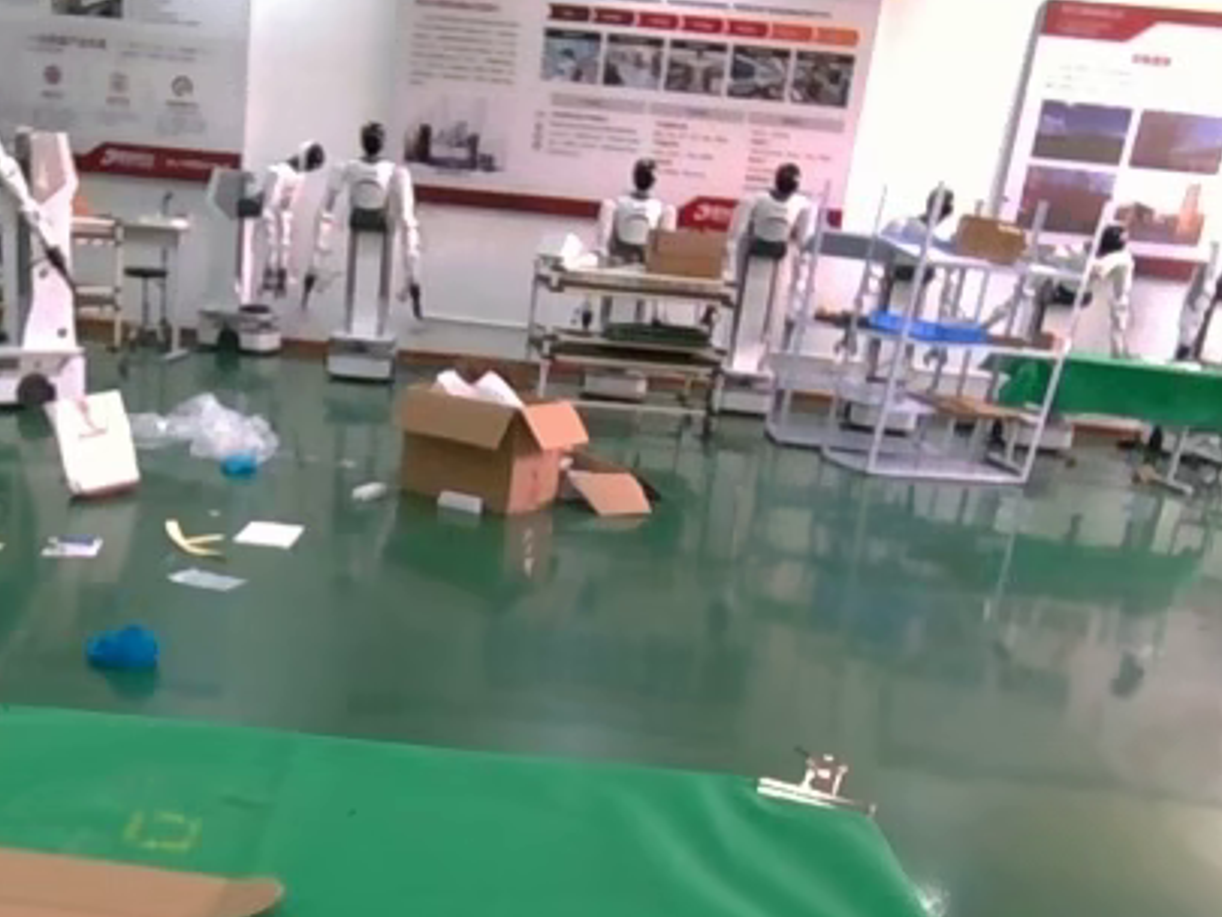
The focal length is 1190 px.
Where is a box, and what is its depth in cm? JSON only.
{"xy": [466, 447], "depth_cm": 432.2}
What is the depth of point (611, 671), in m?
3.15
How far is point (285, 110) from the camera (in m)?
6.84
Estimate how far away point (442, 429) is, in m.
4.36
